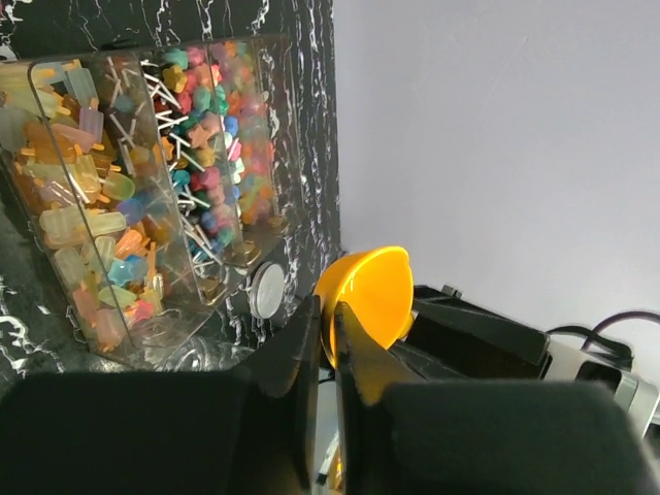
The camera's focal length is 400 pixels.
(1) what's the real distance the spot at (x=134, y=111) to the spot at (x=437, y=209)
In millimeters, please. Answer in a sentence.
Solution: The Euclidean distance from the spot at (x=134, y=111) to the spot at (x=437, y=209) measures 678 mm.
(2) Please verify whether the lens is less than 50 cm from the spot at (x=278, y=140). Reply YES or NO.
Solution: NO
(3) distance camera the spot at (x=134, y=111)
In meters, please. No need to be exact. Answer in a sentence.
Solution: From the viewpoint of this photo, the spot at (x=134, y=111) is 0.30 m away.
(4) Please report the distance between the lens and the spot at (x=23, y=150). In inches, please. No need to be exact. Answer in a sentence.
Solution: The spot at (x=23, y=150) has a depth from the camera of 10 in.
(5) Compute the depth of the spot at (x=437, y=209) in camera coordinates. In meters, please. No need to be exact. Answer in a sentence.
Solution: Seen from the camera, the spot at (x=437, y=209) lies at a depth of 0.86 m.
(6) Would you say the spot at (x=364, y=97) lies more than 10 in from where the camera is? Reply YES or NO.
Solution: YES
